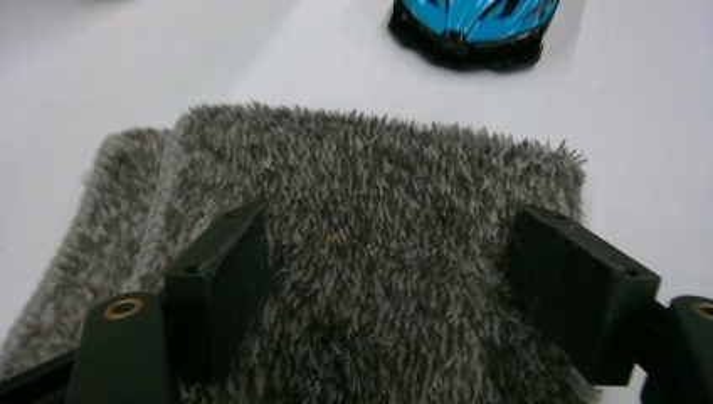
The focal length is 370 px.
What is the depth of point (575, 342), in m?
0.069
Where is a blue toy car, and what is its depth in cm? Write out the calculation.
Location: (468, 32)
Endpoints: (397, 34), (543, 34)
Size in the image = 543 - 397 = 146 px
Physical size: about 6.1 cm
Depth = focal length * physical size / size in the image = 370 * 6.1 / 146 = 15.5 cm
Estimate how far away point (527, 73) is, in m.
0.154
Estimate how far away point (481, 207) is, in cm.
9.0
